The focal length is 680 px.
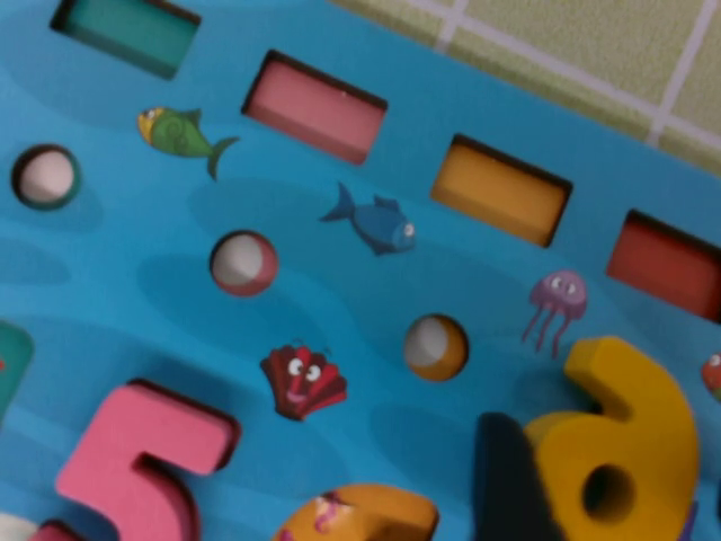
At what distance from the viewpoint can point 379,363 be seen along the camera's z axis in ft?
0.412

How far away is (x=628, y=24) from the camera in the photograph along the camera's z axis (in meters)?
0.139

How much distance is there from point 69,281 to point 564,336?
0.091 metres

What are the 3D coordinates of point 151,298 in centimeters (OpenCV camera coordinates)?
(-3.6, 0.4, 12.4)

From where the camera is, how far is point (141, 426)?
114 mm

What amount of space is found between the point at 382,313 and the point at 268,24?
0.058m

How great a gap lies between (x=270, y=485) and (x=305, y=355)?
0.024 metres

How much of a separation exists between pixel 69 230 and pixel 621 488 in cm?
10.7

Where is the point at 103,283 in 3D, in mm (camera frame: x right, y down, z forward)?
(-45, 1, 123)

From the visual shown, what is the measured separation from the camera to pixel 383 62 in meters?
0.129

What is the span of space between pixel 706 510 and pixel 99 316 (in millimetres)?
117

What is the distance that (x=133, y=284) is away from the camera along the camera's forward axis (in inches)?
4.87

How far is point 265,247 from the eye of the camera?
127mm

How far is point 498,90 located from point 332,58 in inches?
1.26

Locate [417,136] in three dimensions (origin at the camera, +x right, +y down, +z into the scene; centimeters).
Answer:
(1.2, -2.7, 12.9)

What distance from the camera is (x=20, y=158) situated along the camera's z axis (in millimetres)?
125

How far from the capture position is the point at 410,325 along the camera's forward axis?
12.7 centimetres

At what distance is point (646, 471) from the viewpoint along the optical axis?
115 millimetres
